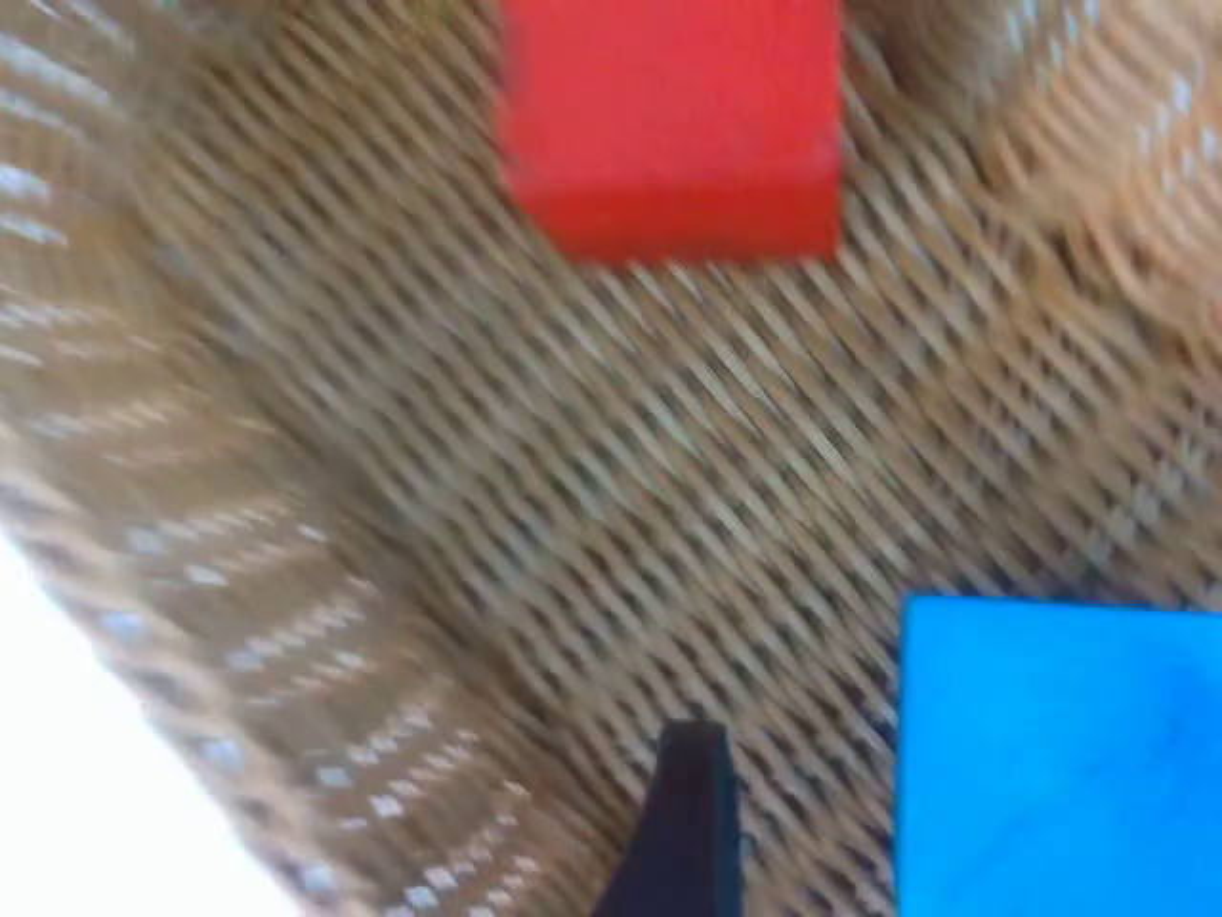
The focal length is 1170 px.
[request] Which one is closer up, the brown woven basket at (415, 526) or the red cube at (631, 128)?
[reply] The red cube
